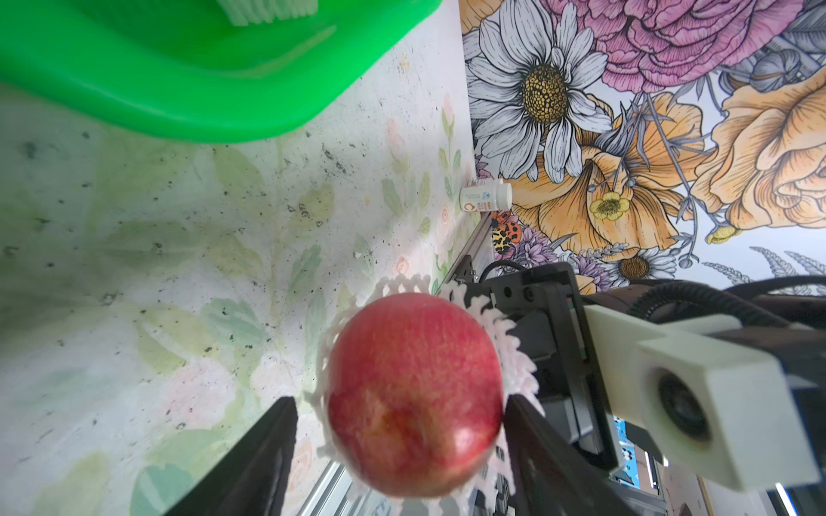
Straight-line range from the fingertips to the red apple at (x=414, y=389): 1.7cm.
